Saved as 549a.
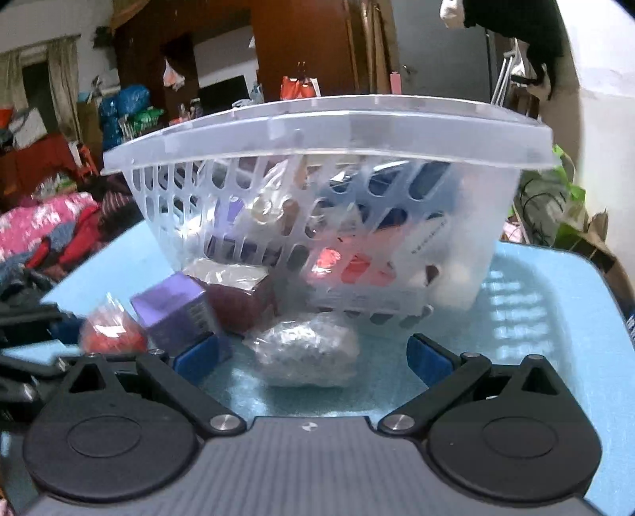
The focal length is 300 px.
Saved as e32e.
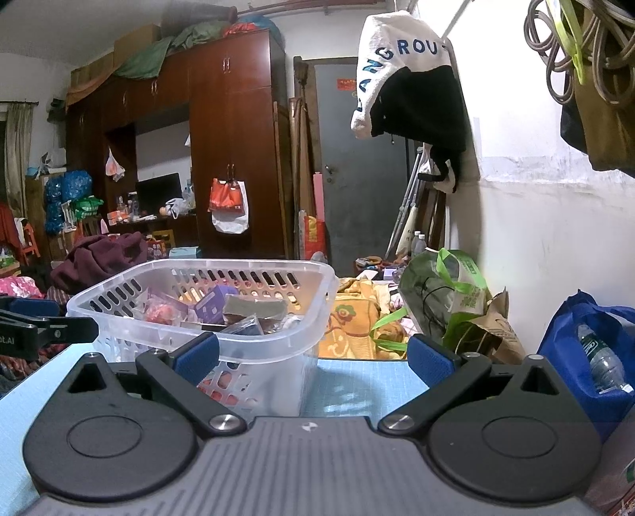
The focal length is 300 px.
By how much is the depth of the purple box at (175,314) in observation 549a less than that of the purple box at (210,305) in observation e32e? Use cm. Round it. 20 centimetres
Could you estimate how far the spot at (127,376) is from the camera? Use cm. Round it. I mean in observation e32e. roughly 7 centimetres
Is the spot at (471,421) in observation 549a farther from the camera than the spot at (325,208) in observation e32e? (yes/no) no
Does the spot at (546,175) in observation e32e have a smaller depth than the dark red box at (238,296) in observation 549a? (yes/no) no
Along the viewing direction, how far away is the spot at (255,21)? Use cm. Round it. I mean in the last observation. roughly 200 centimetres
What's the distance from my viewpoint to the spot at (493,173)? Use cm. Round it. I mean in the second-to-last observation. roughly 10 centimetres
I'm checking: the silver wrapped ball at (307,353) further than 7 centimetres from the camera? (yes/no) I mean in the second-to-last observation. yes
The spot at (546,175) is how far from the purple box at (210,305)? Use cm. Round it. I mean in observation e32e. roughly 76 centimetres
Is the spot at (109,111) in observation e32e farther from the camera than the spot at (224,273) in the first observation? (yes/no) yes
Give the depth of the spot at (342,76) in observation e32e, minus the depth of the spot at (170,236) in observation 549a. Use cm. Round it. 204 centimetres
